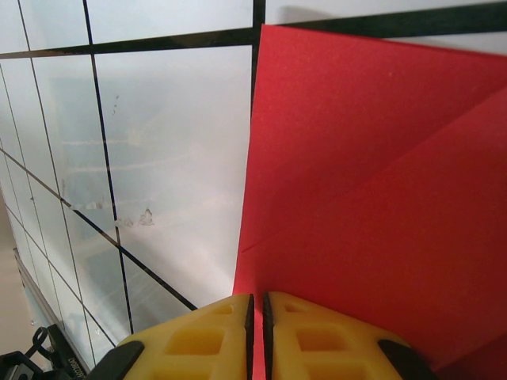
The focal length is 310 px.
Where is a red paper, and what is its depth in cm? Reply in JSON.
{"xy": [375, 206], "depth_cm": 6.2}
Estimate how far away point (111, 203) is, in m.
0.17
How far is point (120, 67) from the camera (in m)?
0.12
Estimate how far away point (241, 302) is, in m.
0.08
